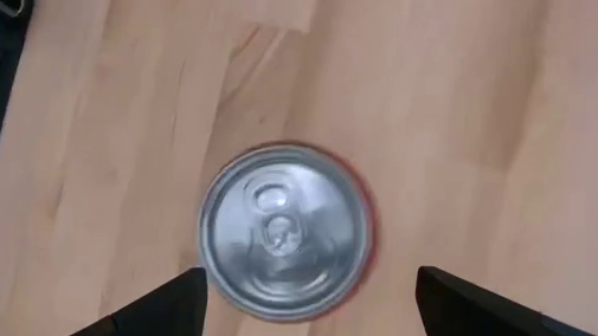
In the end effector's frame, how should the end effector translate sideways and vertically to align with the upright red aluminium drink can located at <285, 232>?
Go 0.7cm to the left and 3.7cm down.
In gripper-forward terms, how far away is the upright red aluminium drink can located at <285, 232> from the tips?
Roughly 12.1cm ahead of the tips.
